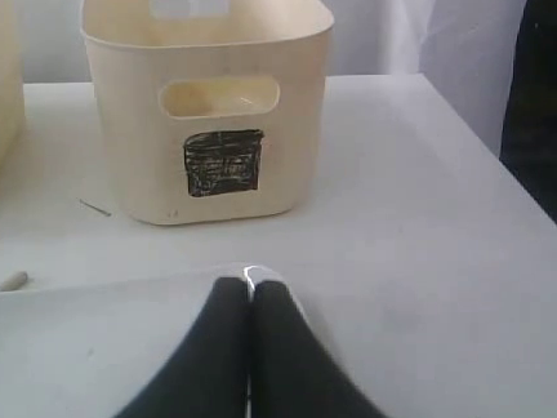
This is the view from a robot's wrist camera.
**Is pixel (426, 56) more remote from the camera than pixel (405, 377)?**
Yep

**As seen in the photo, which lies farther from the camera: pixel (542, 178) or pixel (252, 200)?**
pixel (542, 178)

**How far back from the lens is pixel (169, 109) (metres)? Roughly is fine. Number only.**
0.44

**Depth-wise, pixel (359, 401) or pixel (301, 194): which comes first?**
pixel (359, 401)

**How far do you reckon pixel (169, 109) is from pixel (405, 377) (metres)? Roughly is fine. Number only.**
0.23

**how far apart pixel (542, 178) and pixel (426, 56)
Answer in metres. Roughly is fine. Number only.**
0.73

